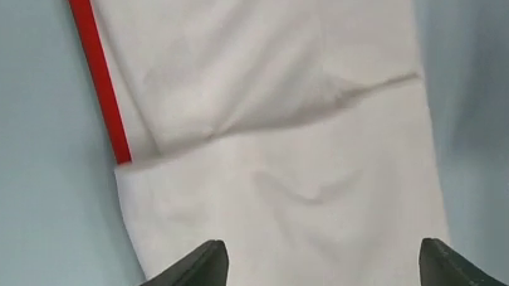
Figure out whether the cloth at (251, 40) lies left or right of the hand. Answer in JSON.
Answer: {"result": "left"}
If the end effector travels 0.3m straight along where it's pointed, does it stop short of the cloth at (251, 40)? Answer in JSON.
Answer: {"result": false}
